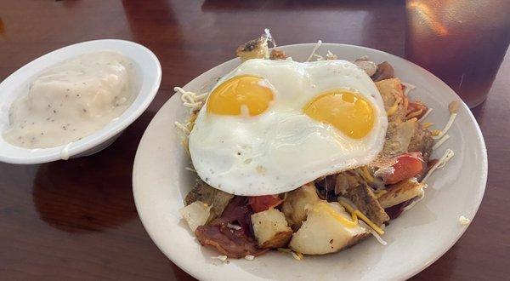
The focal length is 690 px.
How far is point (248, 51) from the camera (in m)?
0.55
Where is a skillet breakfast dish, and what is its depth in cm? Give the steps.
Location: (305, 152)
Opposite edges: (190, 170), (450, 124)
Span in the image = sqrt((450 - 190)^2 + (170 - 124)^2) = 264 px
Physical span ≈ 18.1 cm
Distance = focal length * physical span / span in the image = 690 * 18.1 / 264 = 47.3 cm
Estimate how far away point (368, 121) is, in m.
0.48
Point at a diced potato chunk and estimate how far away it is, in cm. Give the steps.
Location: (325, 230)
Opposite edges: (291, 239), (359, 225)
Span in the image = sqrt((359 - 291)^2 + (239 - 225)^2) = 69 px
Physical span ≈ 4.3 cm
Distance = focal length * physical span / span in the image = 690 * 4.3 / 69 = 43.0 cm
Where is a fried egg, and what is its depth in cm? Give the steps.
Location: (286, 125)
Opposite edges: (189, 147), (382, 103)
Span in the image = sqrt((382 - 189)^2 + (147 - 103)^2) = 198 px
Physical span ≈ 14.0 cm
Distance = focal length * physical span / span in the image = 690 * 14.0 / 198 = 48.8 cm
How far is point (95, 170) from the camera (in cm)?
54.7
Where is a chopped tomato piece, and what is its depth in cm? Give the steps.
Location: (405, 168)
Opposite edges: (384, 181), (422, 157)
Span in the image = sqrt((422 - 384)^2 + (181 - 157)^2) = 45 px
Physical span ≈ 2.9 cm
Distance = focal length * physical span / span in the image = 690 * 2.9 / 45 = 44.5 cm
